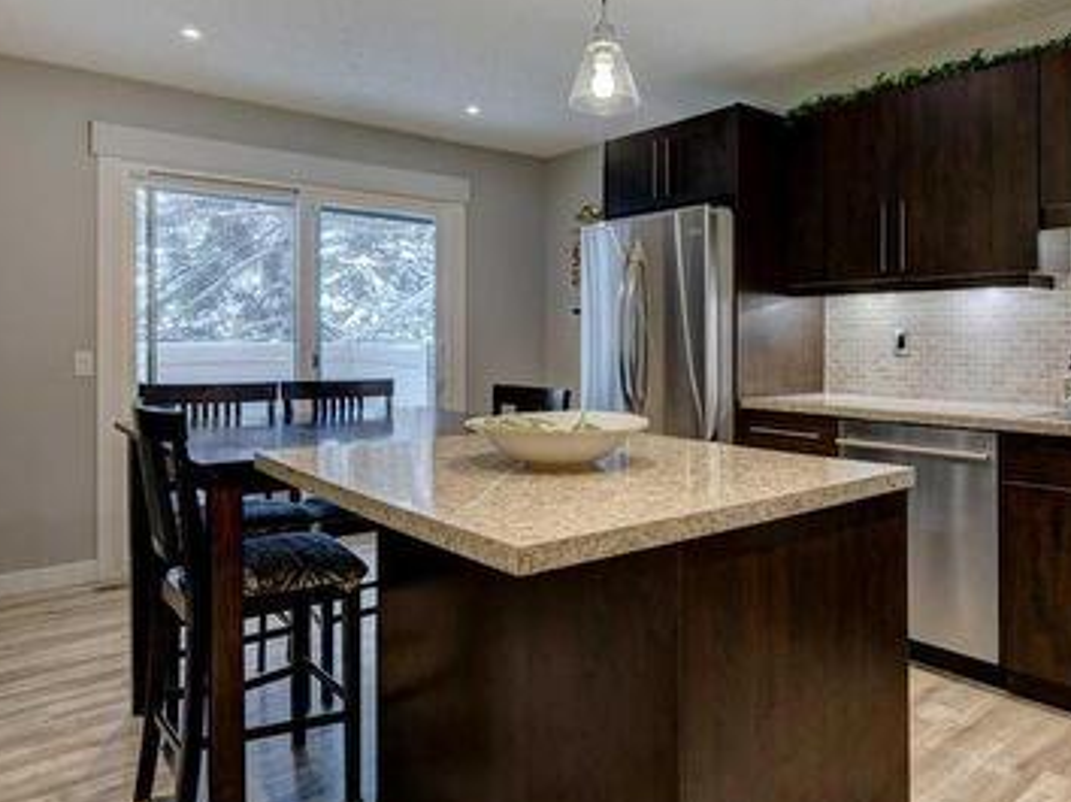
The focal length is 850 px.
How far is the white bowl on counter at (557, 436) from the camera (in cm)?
170.9
